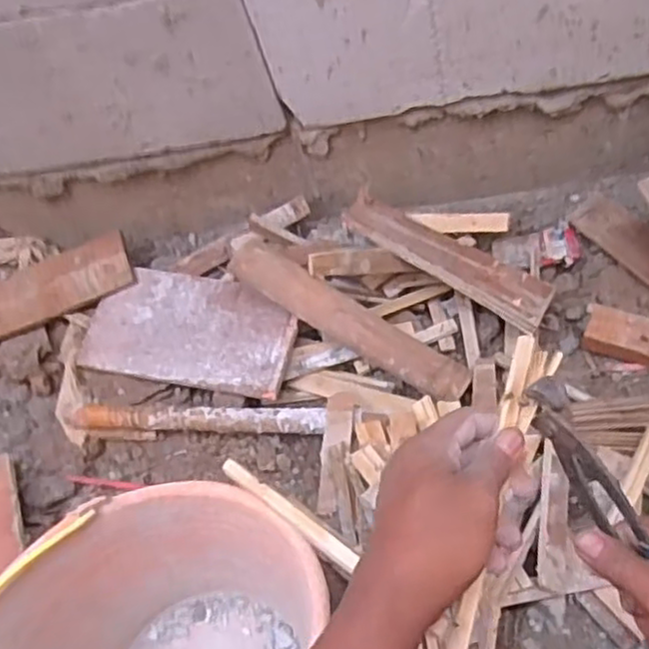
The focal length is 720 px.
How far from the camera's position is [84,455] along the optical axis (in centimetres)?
106.1

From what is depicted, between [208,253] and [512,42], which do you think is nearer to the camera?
[512,42]

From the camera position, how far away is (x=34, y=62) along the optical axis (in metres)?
1.032

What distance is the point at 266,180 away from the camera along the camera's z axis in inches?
45.75

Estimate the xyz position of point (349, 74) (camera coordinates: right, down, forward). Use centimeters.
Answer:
(4.0, -32.9, 101.2)

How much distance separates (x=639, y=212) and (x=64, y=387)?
89.9 cm

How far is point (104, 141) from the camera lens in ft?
3.670

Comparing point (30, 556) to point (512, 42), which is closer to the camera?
point (30, 556)

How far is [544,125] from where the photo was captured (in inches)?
41.70

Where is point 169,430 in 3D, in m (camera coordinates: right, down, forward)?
(-0.214, 0.154, 1.053)

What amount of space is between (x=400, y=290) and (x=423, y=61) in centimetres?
31.0

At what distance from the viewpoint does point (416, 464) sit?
37.4 cm

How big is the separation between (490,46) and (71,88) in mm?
555

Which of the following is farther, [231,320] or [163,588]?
[231,320]

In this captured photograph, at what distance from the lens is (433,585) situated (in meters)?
0.329

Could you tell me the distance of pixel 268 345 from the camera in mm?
1022

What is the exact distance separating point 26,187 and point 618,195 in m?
0.902

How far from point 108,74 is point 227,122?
0.156 metres

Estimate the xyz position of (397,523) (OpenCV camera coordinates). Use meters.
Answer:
(0.036, 0.099, 0.346)

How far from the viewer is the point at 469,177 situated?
3.729 ft

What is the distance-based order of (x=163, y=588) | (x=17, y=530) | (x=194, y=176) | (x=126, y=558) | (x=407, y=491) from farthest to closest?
1. (x=194, y=176)
2. (x=17, y=530)
3. (x=163, y=588)
4. (x=126, y=558)
5. (x=407, y=491)

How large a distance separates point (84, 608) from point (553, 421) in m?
0.561

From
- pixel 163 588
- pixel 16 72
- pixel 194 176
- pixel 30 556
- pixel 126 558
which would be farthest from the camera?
pixel 194 176
